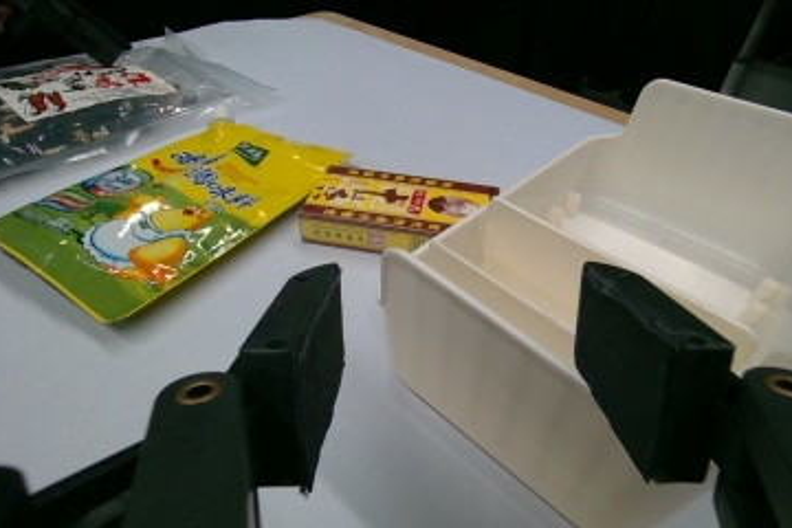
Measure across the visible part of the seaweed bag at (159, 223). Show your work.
Actual size ~ 20.3 cm
Edge pixels: (41, 276), (329, 149)
Size in pixels = sqrt((329 - 41)**2 + (276 - 149)**2) = 315 px
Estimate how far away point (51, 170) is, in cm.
36.3
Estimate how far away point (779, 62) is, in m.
1.469
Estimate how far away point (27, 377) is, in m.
0.229
